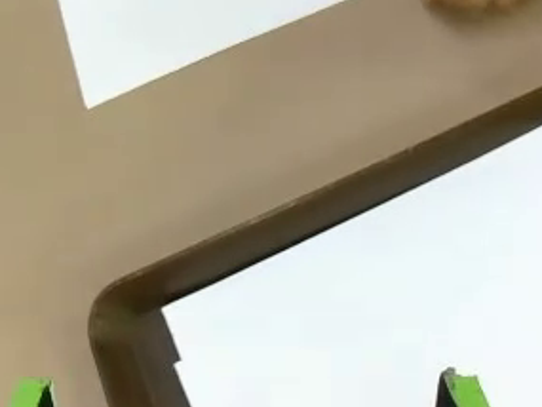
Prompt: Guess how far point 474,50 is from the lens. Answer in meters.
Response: 0.48

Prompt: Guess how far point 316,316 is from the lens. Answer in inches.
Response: 17

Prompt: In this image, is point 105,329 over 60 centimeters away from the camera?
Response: No

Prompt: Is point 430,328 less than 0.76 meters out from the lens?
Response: Yes

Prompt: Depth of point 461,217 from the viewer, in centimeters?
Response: 43

